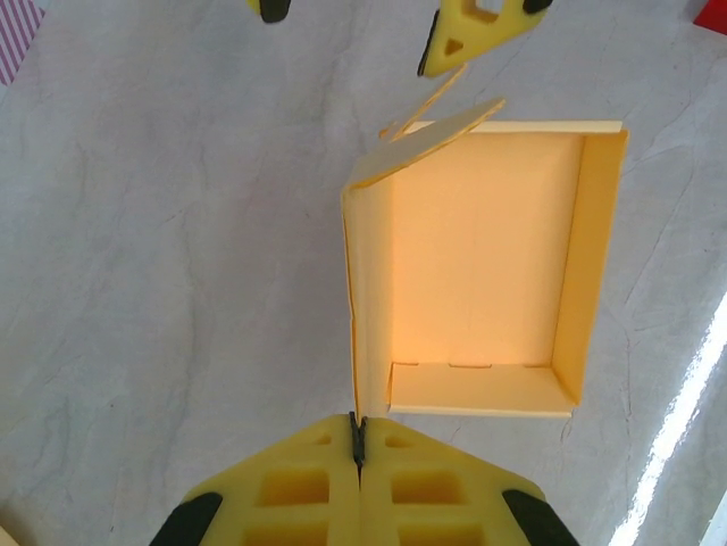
The estimated depth of the paper box at (483, 274) from the camera is 9.8 in.
Pixel (660, 437) and the paper box at (483, 274) are 6.4 in apart.
The straight-line distance between pixel (652, 454) and pixel (679, 524) is 1.7 in.
Pixel (701, 414) and pixel (261, 121) sit about 15.1 in from each other.
From the look of it, pixel (175, 470) is 14.3 in from the camera.
Seen from the camera, pixel (679, 524) lies at a depth of 10.7 in.
Straight-line distance, pixel (610, 404) to pixel (175, 470): 13.1 in.
